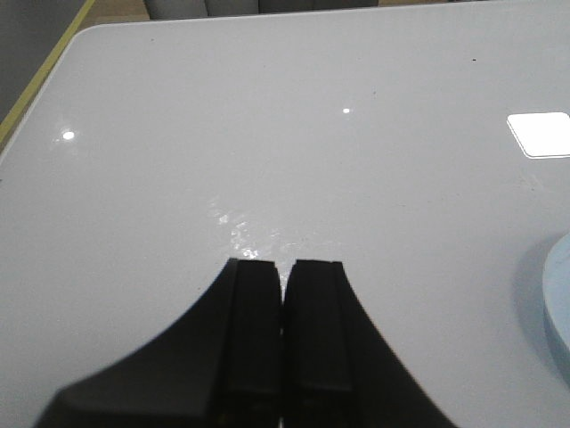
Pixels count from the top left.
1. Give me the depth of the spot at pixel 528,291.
37.8 cm
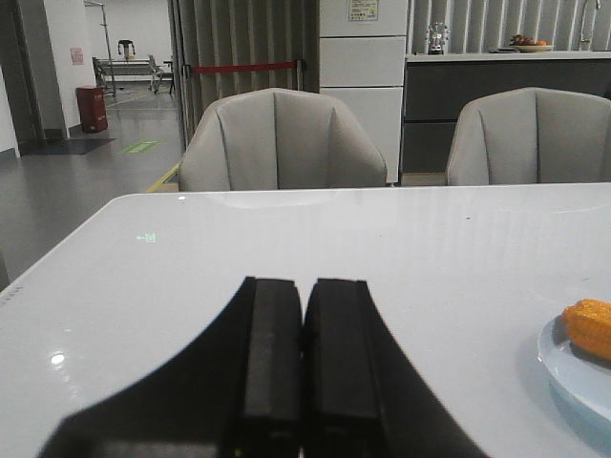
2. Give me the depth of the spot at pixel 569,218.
74.7 cm
